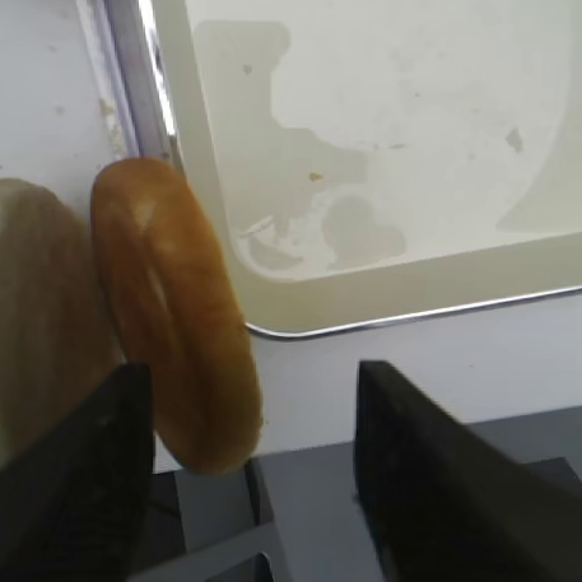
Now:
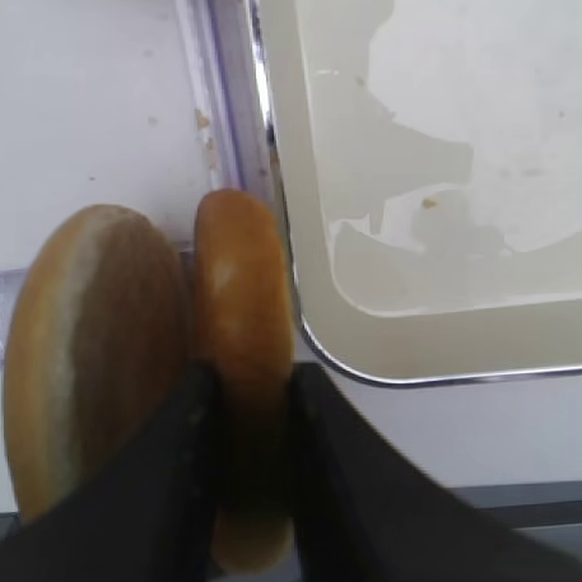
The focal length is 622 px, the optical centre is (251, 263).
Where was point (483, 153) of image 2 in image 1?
[355, 134]
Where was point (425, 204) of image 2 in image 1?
[312, 177]
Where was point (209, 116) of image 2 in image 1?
[113, 105]
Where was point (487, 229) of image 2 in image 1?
[363, 202]
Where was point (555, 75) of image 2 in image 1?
[408, 65]
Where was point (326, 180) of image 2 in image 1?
[221, 161]
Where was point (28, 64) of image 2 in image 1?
out of view
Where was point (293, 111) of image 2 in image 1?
[188, 99]
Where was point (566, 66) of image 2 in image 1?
[416, 58]
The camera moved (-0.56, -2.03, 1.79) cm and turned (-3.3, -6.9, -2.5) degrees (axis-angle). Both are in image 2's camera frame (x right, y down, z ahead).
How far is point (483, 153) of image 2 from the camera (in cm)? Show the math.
In image 1: (355, 134)
Lens distortion: small
Without the rotation = (355, 134) rotated by (3.3, 6.9, 2.5) degrees = (443, 98)
Disparity in y = 98 - 153 = -55 px
Pixels from centre = 98 - 263 = -165 px
Depth = (focal length * move down - pixels from centre * move ahead) / disparity = (622 * (-2.03) - (-165) * 1.79) / (-55) = (-1262.66 - (-295.35)) / (-55) = -967.31 / (-55) = 17.6 cm
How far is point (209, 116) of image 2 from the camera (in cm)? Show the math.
In image 1: (113, 105)
Lens distortion: small
Without the rotation = (113, 105) rotated by (3.3, 6.9, 2.5) degrees = (196, 65)
Disparity in y = 65 - 116 = -51 px
Pixels from centre = 65 - 263 = -198 px
Depth = (focal length * move down - pixels from centre * move ahead) / disparity = (622 * (-2.03) - (-198) * 1.79) / (-51) = (-1262.66 - (-354.42)) / (-51) = -908.24 / (-51) = 17.8 cm
